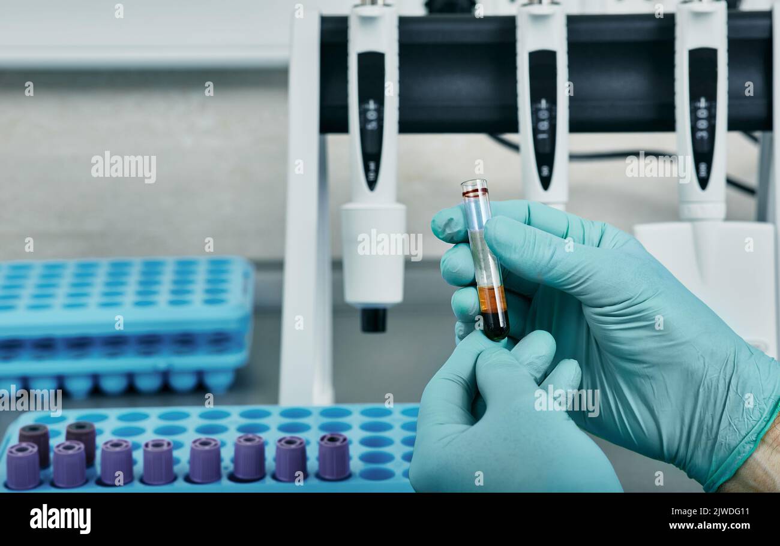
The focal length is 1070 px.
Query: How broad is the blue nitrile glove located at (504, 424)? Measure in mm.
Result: Approximately 82 mm
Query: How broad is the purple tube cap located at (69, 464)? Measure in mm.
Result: Approximately 15 mm
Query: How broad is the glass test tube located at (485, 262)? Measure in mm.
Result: Approximately 11 mm
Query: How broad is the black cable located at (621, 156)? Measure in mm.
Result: Approximately 6 mm
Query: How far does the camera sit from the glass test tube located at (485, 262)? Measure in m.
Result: Approximately 0.508 m
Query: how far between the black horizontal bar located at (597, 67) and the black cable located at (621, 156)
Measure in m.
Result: Approximately 0.299 m
